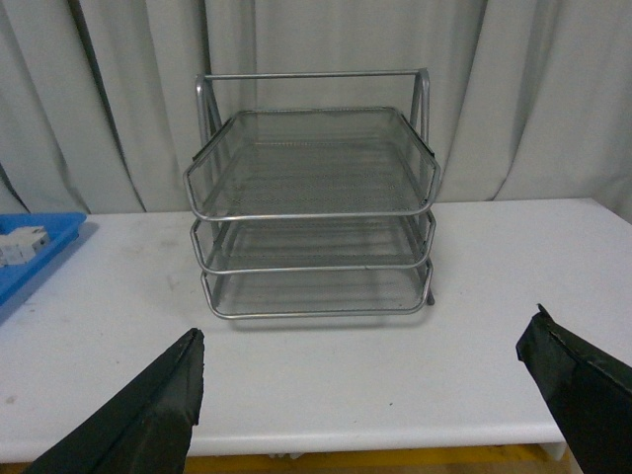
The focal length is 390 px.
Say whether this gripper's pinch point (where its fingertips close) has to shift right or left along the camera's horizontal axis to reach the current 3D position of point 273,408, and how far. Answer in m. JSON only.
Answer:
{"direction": "left", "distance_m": 0.051}

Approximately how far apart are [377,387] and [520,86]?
21.14 inches

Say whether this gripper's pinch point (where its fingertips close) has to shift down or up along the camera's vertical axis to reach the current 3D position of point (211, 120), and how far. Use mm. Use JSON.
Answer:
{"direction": "up", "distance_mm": 202}

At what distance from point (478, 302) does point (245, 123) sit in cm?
46.0

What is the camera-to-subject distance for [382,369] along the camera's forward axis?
426mm

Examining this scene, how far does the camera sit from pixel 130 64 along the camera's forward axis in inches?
23.91

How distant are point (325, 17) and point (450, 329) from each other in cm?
47.8

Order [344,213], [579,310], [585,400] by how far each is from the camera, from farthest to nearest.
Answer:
1. [579,310]
2. [344,213]
3. [585,400]

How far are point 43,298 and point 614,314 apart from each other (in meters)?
0.758

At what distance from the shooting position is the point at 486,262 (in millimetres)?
594

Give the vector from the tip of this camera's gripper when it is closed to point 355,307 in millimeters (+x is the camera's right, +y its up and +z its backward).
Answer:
(44, -63, -414)

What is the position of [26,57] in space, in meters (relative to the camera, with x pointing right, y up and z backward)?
(-0.422, 0.268, -0.567)

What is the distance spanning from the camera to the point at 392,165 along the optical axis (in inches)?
25.10

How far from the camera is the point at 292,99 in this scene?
2.133 feet

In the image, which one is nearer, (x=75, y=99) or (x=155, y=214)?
(x=75, y=99)

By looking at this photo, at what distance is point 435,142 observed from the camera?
0.684m

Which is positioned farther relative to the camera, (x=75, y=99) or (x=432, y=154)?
(x=75, y=99)

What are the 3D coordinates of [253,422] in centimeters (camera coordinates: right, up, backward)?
(-6.1, -17.3, -37.5)

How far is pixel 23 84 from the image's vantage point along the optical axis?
0.596 m

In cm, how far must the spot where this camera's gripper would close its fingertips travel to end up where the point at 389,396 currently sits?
33.1

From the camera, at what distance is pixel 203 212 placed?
393 millimetres

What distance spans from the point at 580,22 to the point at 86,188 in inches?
32.51

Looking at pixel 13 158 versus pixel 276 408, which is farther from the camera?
pixel 13 158

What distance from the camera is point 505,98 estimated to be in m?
0.639

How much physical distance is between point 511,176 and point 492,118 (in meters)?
0.117

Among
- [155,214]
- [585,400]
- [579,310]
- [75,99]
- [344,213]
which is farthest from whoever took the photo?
[155,214]

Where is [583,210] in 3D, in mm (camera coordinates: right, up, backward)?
(492, 57, -719)
